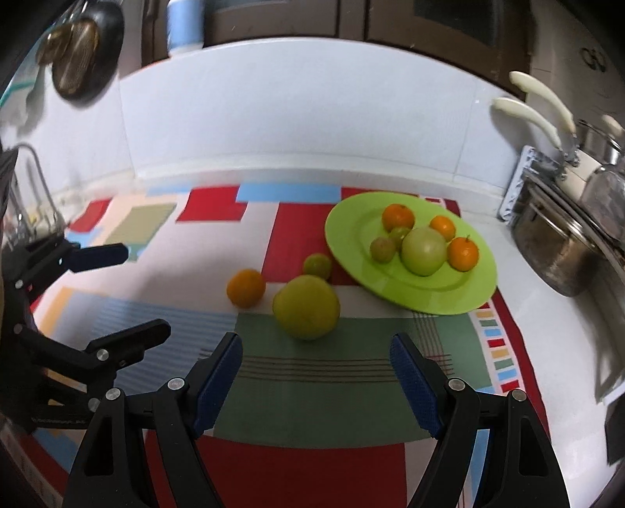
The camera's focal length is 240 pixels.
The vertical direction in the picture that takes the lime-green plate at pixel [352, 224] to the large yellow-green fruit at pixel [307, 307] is down.
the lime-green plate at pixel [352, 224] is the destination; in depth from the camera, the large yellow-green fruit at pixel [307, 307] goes farther
